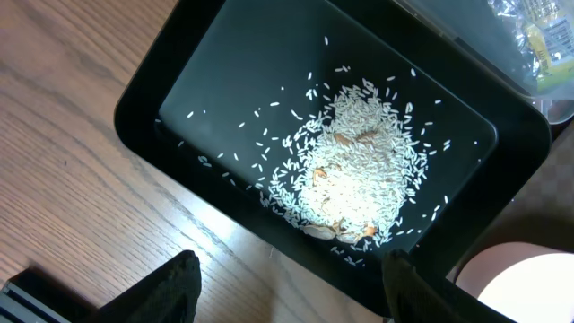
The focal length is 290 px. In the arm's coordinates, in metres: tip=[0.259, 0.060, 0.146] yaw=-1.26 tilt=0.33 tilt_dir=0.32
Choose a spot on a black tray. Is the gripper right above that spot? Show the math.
Black tray: at (262, 48)
Going straight down, the gripper lands at: (288, 178)
Gap right in the image ≈ -0.023 m
Gap up in the image ≈ 0.106 m
Image right, in the arm's axes = (cos(yaw), sin(yaw)) = (cos(-1.26), sin(-1.26)) = (0.306, -0.952)
Image up, in the arm's axes = (-sin(yaw), cos(yaw)) = (0.952, 0.306)
Move = gap right × image right + gap up × image up = -0.023 × (0.306, -0.952) + 0.106 × (0.952, 0.306) = (0.094, 0.054) m
New position = tip + move = (0.259, 0.060) + (0.094, 0.054) = (0.353, 0.114) m
Distance to move = √(0.094² + 0.054²) = 0.108 m
Lined up (within 0.02 m)? 0.108 ≥ 0.02, so no
